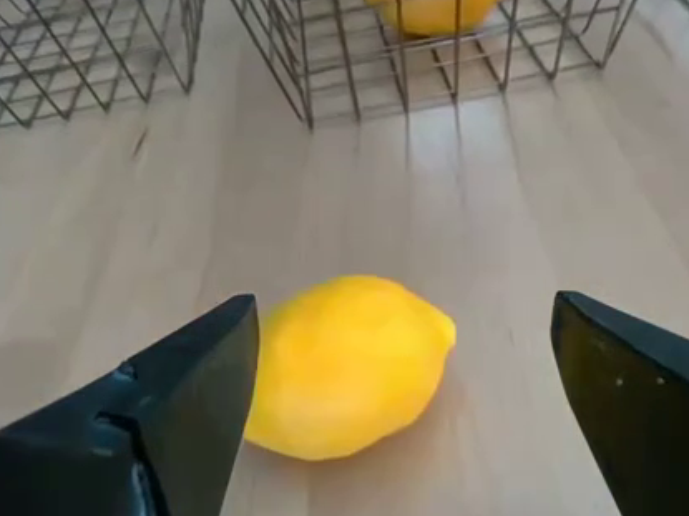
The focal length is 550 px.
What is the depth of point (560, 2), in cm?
33.2
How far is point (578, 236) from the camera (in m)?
0.21
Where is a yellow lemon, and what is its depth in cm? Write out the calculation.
Pixel: (356, 345)
Endpoints: (339, 457), (366, 275)
Size in pixels = sqrt((366 - 339)^2 + (457 - 275)^2) = 184 px
True size ≈ 5.1 cm
Distance = focal length * true size / size in pixels = 550 * 5.1 / 184 = 15.2 cm
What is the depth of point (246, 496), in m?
0.17
